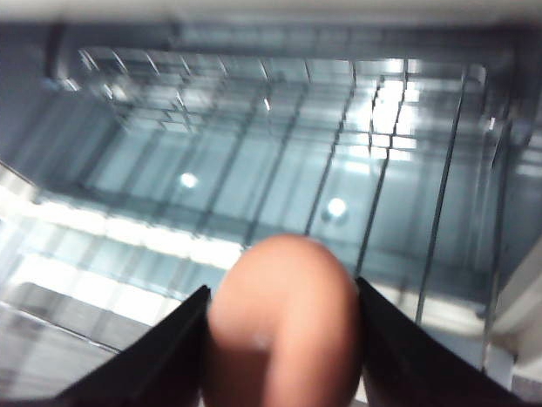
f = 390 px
Where along the depth axis is pixel (152,172), counting from the camera? Give it in inches.
approx. 10.7 inches
Which is nearer to us in this shot, pixel (153,75) or pixel (229,350)?
pixel (229,350)
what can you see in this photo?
a blurry rounded reddish-brown object between dark gripper fingers, with a wire rack and a shiny bluish-grey surface behind it.
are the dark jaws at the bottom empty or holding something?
holding something
How much distance separates the camera from the point near (282,328)? Give it in inches.
approx. 3.4 inches
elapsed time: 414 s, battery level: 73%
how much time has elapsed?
414 s
What's the straight distance from pixel (153,75) over to the point near (282,328)? Give it in inches.
approx. 9.7 inches
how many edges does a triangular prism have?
nine edges
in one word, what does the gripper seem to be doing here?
placing
